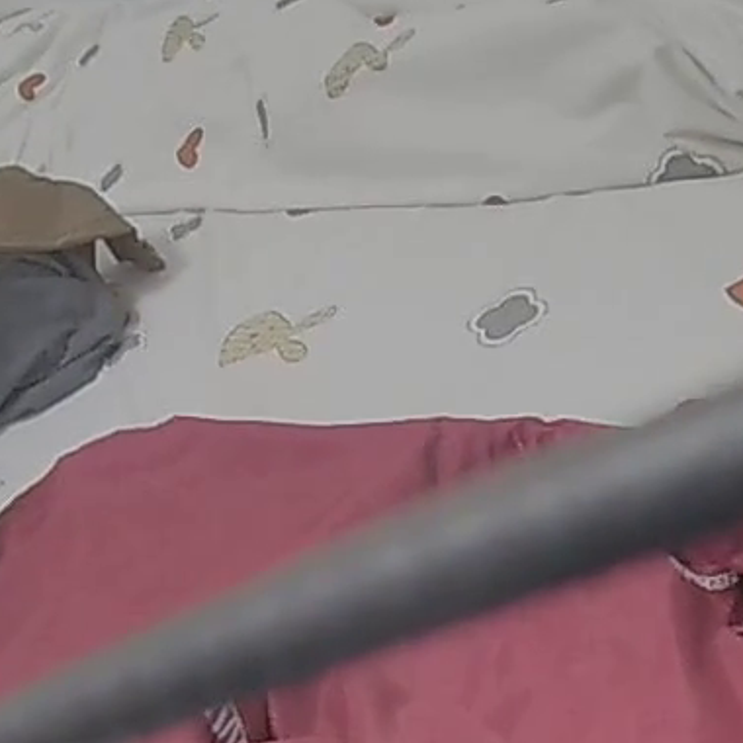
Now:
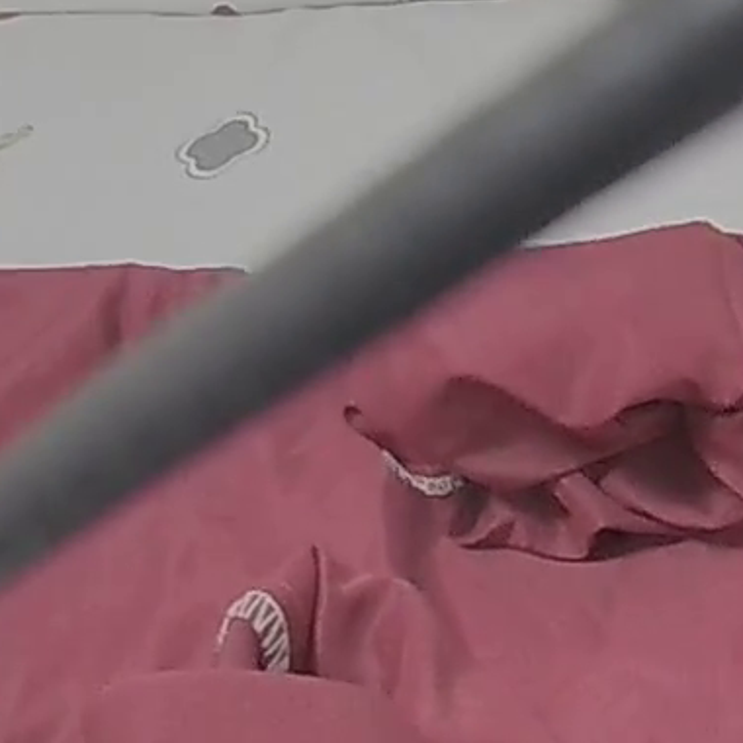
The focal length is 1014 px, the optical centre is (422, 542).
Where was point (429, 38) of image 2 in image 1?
[675, 215]
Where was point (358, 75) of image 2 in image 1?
[619, 250]
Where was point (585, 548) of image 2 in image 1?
out of view
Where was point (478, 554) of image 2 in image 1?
out of view
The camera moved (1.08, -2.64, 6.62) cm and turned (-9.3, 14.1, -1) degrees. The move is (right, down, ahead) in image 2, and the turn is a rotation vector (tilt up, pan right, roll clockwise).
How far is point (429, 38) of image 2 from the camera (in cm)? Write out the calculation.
Same point in image 1: (675, 215)
Lens distortion: too large to triangulate
Estimated depth ≈ 47.4 cm
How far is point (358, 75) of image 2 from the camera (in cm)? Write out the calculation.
Same point in image 1: (619, 250)
Lens distortion: too large to triangulate
Estimated depth ≈ 47.0 cm
